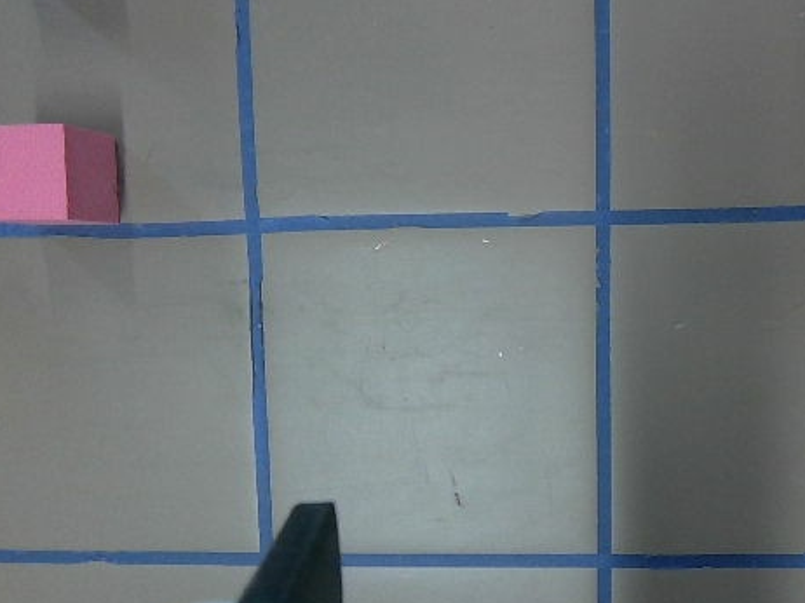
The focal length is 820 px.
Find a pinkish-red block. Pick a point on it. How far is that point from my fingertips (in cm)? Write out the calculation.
Where the fingertips would meet: pixel (583, 514), depth ≈ 15.9 cm
Pinkish-red block: pixel (40, 171), depth ≈ 50.6 cm
Forward = object depth - fingertip depth = 50.6 - 15.9 = 34.7 cm
Right of the fingertips ≈ -31.2 cm
Down from the fingertips ≈ -12.9 cm
Straight-line distance = sqrt(forward^2 + right^2 + down^2) = sqrt(34.7^2 + (-31.2)^2 + (-12.9)^2) = 48.4 cm
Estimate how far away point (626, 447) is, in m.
0.561
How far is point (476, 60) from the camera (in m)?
0.542
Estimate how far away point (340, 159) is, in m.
0.553
